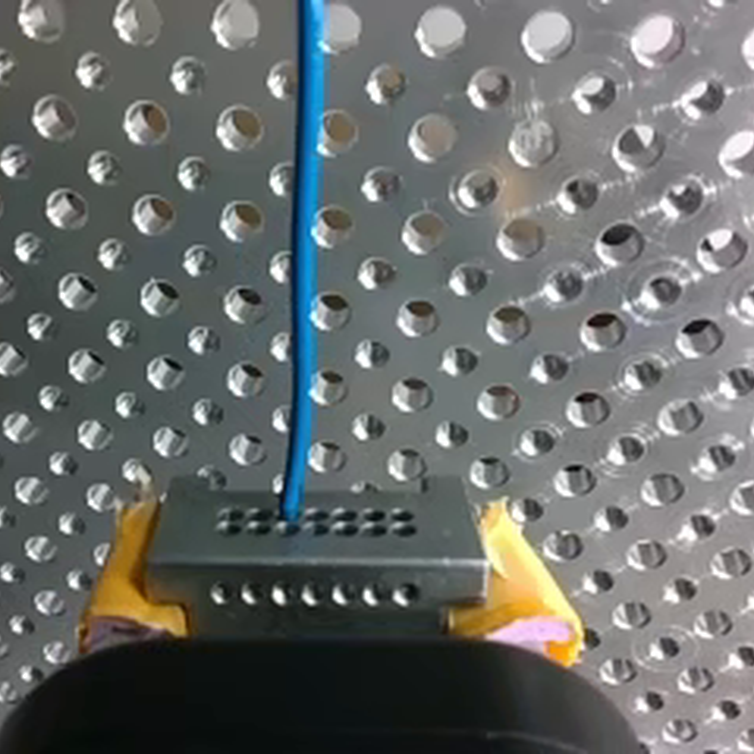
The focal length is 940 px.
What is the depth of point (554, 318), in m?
0.21
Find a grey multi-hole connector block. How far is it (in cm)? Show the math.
Position in the image: (356, 573)
Edges: (149, 556), (485, 556)
Span in the image = 485 - 149 = 336 px
True span ≈ 4.0 cm
Distance from the camera = focal length * true span / span in the image = 940 * 4.0 / 336 = 11.2 cm
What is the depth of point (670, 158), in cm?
18.7
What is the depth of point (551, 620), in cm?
11.3
